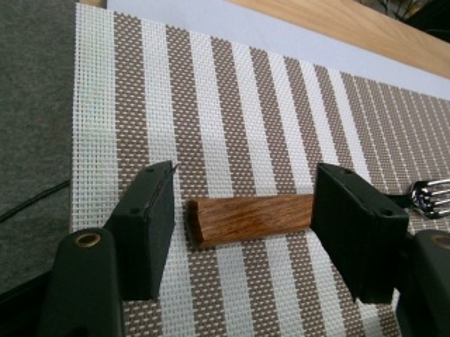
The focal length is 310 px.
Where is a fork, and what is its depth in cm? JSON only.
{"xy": [422, 200], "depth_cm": 18.0}
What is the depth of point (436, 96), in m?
0.245
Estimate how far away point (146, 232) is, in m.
0.068
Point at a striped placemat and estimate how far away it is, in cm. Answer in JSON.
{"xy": [200, 101], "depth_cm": 13.4}
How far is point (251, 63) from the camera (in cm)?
15.7
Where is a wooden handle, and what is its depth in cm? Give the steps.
Pixel: (229, 221)
Edge pixels: (249, 196), (251, 239)
Size in pixels = sqrt((251 - 249)**2 + (239 - 196)**2) = 43 px
Physical size ~ 1.6 cm
Depth = focal length * physical size / size in pixels = 310 * 1.6 / 43 = 11.5 cm
